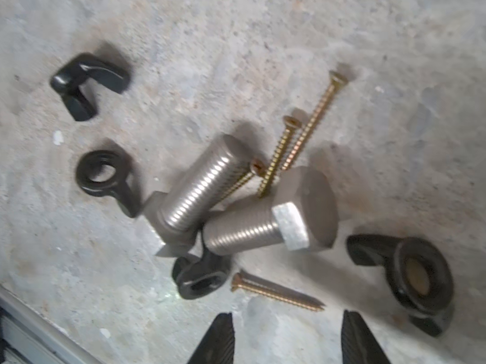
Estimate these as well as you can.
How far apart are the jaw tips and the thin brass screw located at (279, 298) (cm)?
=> My estimate: 2.9 centimeters.
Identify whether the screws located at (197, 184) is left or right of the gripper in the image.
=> Should be left.
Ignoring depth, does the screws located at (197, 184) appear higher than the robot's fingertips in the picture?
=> Yes.
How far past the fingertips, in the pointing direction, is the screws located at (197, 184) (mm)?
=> 34 millimeters along the approach axis.
